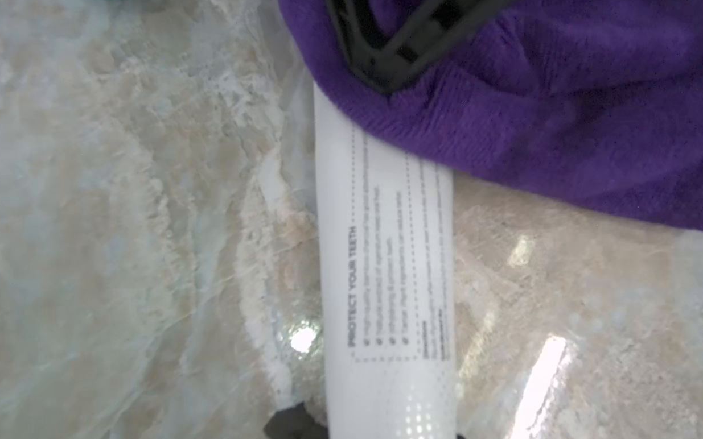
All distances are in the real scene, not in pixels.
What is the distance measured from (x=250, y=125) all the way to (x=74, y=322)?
6.9 cm

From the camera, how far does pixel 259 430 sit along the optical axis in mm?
101

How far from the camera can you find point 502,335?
105mm

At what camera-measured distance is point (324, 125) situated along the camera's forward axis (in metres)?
0.11

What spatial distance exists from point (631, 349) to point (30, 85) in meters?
0.20

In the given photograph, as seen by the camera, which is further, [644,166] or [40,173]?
[40,173]

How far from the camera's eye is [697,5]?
9.7 cm

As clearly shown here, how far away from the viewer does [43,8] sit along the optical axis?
5.44 inches

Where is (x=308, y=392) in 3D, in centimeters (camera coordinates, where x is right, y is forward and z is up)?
(-1.1, 10.3, -4.3)

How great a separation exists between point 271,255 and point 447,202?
0.170 feet

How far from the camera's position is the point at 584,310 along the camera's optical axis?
0.347 feet

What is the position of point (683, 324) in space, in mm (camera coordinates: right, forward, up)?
(101, 104, -30)

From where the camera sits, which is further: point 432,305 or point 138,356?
point 138,356

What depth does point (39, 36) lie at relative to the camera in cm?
13.5

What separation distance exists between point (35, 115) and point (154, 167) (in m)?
0.04

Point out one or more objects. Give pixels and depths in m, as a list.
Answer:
- cloth [594,124]: 0.104 m
- tube [388,272]: 0.089 m

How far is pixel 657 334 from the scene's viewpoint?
10.3 centimetres
